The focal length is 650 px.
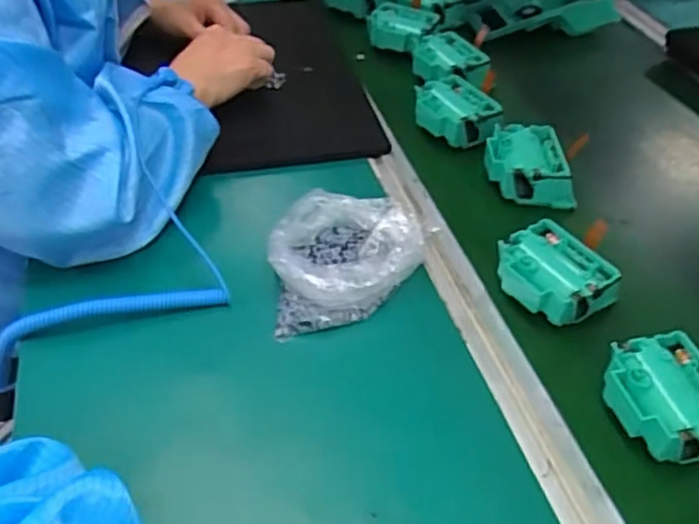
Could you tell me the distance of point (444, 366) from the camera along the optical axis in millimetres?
454

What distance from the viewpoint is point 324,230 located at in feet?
1.759

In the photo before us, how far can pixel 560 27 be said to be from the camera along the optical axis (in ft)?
2.884

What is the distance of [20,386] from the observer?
43.0 centimetres

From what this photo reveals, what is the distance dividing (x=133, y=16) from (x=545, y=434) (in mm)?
579

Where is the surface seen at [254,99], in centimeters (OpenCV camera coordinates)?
(-10.1, -17.4, 69.8)

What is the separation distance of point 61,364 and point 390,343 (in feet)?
0.739

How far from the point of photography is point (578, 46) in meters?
0.870

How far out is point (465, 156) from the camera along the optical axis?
65.2 centimetres

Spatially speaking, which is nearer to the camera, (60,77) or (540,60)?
(60,77)

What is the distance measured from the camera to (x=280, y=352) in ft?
1.506

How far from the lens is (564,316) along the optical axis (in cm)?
47.3

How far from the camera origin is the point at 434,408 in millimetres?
430

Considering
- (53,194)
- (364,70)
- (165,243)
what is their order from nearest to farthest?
(53,194) < (165,243) < (364,70)

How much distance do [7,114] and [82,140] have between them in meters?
0.050

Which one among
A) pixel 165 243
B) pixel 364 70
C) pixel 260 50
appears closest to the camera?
pixel 165 243

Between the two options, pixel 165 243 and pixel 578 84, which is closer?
pixel 165 243

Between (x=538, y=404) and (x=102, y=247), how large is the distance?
13.48 inches

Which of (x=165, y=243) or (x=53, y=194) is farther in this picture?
(x=165, y=243)

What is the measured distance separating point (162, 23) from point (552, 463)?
58.9 cm

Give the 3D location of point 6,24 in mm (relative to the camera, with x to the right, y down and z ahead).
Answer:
(-217, -150, 411)

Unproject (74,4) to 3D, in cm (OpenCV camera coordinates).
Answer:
(-19.7, -18.4, 46.6)

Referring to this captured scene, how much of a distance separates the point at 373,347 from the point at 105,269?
0.225m
